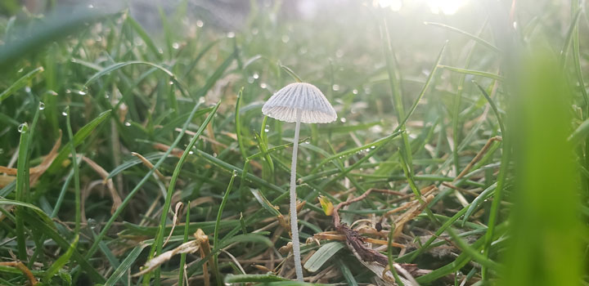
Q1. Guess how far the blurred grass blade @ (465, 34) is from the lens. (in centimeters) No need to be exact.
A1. Approximately 17 cm.

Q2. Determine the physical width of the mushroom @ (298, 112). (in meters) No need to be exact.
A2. Approximately 0.02 m.

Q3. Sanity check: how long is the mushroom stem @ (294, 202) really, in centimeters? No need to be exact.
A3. Approximately 4 cm.

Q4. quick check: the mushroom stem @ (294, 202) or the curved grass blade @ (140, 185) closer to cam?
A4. The mushroom stem.

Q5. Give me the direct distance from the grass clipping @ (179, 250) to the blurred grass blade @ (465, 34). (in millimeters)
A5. Approximately 111 mm.

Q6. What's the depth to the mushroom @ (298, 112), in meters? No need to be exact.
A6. Approximately 0.14 m.

